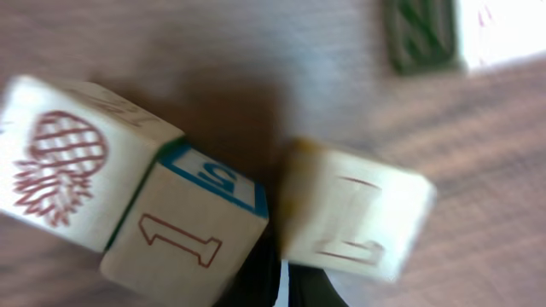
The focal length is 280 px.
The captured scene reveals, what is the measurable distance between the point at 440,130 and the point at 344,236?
0.195 ft

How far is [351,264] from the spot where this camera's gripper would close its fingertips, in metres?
0.037

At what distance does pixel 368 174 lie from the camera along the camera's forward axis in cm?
6.1

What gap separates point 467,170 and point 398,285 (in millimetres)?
51

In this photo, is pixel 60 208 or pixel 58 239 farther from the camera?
pixel 58 239

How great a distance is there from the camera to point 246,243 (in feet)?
0.208

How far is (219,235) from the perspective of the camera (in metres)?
0.063

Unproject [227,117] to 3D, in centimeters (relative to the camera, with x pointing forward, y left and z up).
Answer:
(8.7, 1.5, 1.2)

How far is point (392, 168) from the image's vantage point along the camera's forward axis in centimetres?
6.2

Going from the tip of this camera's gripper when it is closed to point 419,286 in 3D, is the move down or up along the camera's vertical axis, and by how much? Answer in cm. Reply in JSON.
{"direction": "down", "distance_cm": 1.8}

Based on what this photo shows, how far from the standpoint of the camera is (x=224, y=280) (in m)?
0.065

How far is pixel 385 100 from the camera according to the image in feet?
0.300

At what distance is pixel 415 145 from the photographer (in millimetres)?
96

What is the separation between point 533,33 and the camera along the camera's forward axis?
9.1cm

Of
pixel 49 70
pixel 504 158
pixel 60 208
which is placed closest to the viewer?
pixel 60 208

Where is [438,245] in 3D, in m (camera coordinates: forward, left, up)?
(0.105, -0.063, -0.035)

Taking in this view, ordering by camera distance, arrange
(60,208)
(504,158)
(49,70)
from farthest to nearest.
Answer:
(504,158) → (49,70) → (60,208)

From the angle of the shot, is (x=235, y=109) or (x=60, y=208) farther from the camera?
(x=235, y=109)

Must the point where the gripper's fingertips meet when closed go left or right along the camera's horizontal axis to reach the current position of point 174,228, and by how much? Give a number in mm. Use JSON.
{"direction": "left", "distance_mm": 21}

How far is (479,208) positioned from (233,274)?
9.6 centimetres

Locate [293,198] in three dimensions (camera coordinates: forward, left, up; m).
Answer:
(0.069, -0.005, -0.011)

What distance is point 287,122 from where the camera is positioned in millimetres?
90

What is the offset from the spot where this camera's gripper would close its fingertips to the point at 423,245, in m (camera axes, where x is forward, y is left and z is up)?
(0.009, -0.058, -0.001)

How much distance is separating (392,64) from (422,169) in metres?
0.038

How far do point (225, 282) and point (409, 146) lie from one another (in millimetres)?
73

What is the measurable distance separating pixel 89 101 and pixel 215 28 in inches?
1.63

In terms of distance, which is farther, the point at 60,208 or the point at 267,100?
the point at 267,100
